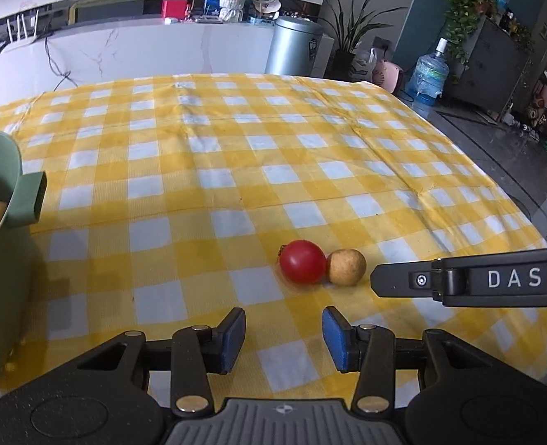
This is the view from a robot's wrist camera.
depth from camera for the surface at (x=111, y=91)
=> approx. 0.368 metres
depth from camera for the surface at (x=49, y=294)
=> approx. 0.157 metres
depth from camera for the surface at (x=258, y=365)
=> approx. 0.159 metres
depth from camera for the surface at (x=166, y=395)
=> approx. 0.133 metres
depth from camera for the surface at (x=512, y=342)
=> approx. 0.195 metres
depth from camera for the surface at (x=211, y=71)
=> approx. 1.535 metres
